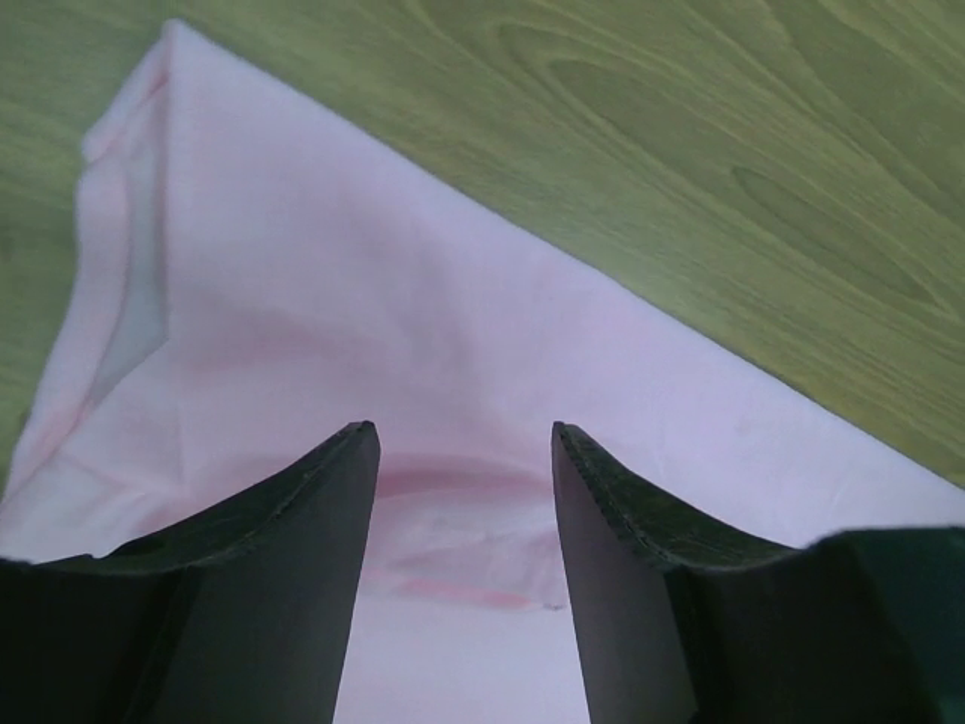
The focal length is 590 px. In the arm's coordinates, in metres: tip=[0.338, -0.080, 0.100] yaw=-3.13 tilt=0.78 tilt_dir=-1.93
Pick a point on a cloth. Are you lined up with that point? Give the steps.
Cloth: at (287, 285)
Where the gripper would land if lowered straight down: (398, 377)
Gap right in the image ≈ -0.039 m
Gap up in the image ≈ 0.035 m
Image right, in the arm's axes = (cos(yaw), sin(yaw)) = (cos(-3.13), sin(-3.13)) = (-1.000, -0.012)
Image up, in the arm's axes = (-sin(yaw), cos(yaw)) = (0.012, -1.000)
Move = gap right × image right + gap up × image up = -0.039 × (-1.000, -0.012) + 0.035 × (0.012, -1.000) = (0.039, -0.035) m
New position = tip + move = (0.338, -0.080) + (0.039, -0.035) = (0.377, -0.115) m
Distance to move = √(0.039² + (-0.035)²) = 0.052 m
Lined up (within 0.02 m)? 0.052 ≥ 0.02, so no
